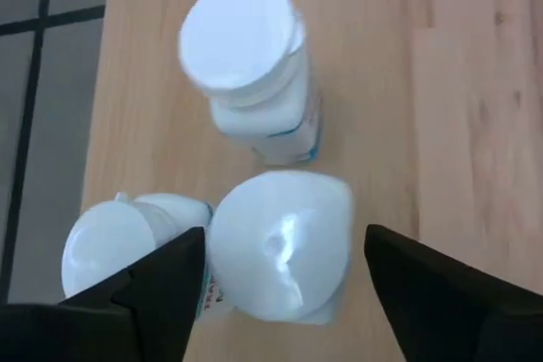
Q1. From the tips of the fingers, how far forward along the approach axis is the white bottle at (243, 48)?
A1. 1.0 centimeters

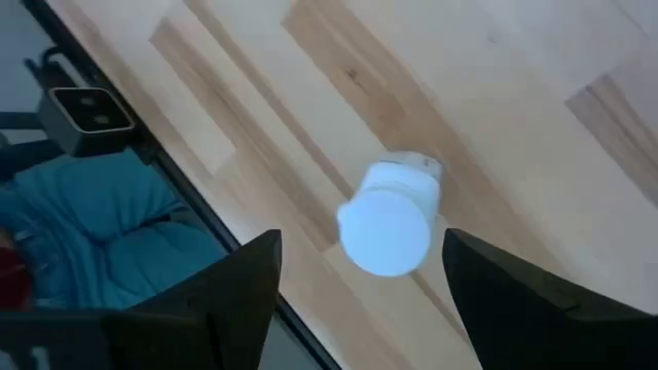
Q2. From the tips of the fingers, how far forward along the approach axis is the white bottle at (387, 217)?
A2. 2.5 centimeters

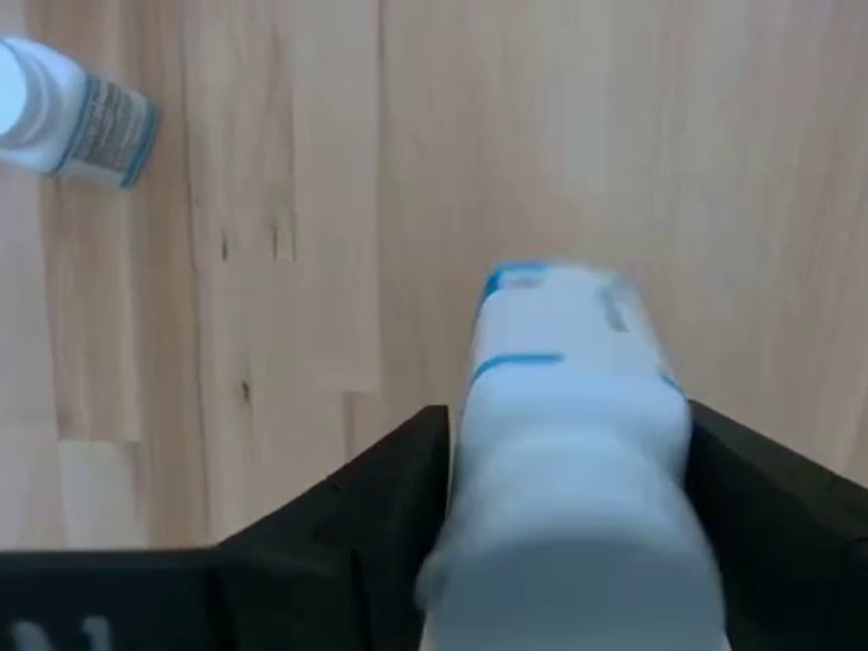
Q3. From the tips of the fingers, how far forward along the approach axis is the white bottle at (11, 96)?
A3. 13.2 centimeters

